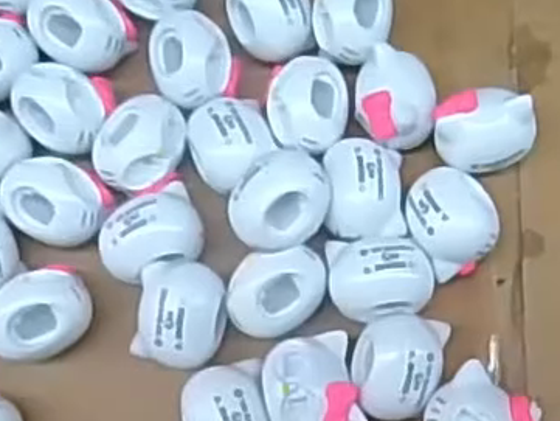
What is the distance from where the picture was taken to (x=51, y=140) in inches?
10.53

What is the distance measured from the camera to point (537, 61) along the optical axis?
0.26 metres

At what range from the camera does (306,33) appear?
0.27 m

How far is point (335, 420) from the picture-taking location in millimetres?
235

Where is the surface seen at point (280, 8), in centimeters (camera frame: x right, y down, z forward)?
(0.1, -5.3, 26.2)

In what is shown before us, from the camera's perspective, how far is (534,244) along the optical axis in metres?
0.25

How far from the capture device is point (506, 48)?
269mm

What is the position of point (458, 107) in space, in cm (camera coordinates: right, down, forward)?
(4.6, -2.6, 24.7)

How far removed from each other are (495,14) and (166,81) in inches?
3.63

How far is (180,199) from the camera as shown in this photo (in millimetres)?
255

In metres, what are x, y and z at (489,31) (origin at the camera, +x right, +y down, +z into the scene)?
(0.059, -0.050, 0.271)

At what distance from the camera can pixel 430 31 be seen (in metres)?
0.28

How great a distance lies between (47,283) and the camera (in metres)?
0.26
